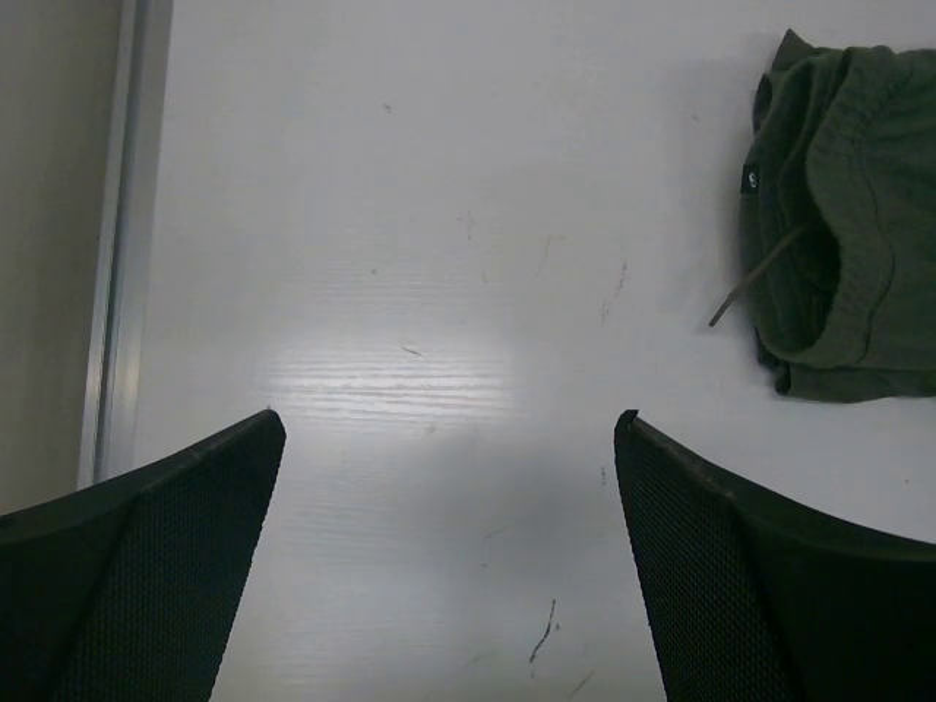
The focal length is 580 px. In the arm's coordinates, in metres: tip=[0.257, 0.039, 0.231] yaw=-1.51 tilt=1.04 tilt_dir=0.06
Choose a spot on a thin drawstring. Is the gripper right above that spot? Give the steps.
Thin drawstring: pixel (753, 278)
Spot straight below the gripper: (453, 437)
Error right in the image ≈ 0.187 m
Error up in the image ≈ 0.101 m
Image right, in the arm's axes = (cos(yaw), sin(yaw)) = (cos(-1.51), sin(-1.51)) = (0.061, -0.998)
Image up, in the arm's axes = (-sin(yaw), cos(yaw)) = (0.998, 0.061)
Move = error right × image right + error up × image up = 0.187 × (0.061, -0.998) + 0.101 × (0.998, 0.061) = (0.112, -0.180) m
New position = tip + move = (0.257, 0.039) + (0.112, -0.180) = (0.369, -0.141) m
Length of the move = √(0.112² + (-0.180)²) = 0.212 m
Lined up (within 0.02 m)? 0.212 ≥ 0.02, so no
